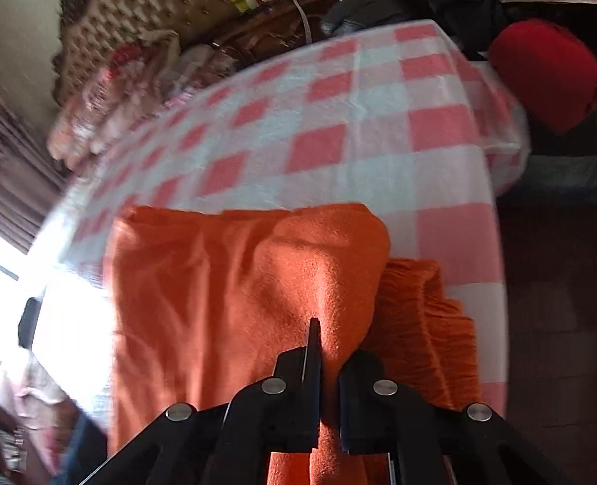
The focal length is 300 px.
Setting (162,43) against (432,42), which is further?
(162,43)

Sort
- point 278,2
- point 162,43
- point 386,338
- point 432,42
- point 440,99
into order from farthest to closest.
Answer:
point 162,43 → point 278,2 → point 432,42 → point 440,99 → point 386,338

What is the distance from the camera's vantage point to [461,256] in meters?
0.158

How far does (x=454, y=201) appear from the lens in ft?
0.580

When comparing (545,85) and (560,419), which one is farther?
(560,419)

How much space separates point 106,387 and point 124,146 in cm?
61.3

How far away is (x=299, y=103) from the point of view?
12.85 inches

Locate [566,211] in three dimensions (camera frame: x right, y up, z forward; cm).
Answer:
(77.2, 10.1, 61.4)

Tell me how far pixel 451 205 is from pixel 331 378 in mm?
143

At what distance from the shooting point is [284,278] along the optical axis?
0.162 meters

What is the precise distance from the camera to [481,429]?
0.052 meters

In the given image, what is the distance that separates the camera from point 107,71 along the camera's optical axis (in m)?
0.945

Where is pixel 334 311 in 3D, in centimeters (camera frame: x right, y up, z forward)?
(1.2, -2.4, 10.3)

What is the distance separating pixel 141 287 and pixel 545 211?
95.2 cm

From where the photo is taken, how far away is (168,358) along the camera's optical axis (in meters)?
0.199

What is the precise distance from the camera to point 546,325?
53.3 cm

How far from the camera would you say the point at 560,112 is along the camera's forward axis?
32.5cm

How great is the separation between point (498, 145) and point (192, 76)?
4.330 feet

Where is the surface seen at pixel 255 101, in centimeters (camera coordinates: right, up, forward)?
(-6.2, 19.4, 38.3)

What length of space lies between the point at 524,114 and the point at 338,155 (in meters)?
0.422

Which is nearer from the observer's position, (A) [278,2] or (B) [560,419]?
(B) [560,419]

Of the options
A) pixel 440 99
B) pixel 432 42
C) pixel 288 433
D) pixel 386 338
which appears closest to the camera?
pixel 288 433

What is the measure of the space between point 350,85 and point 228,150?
161 mm
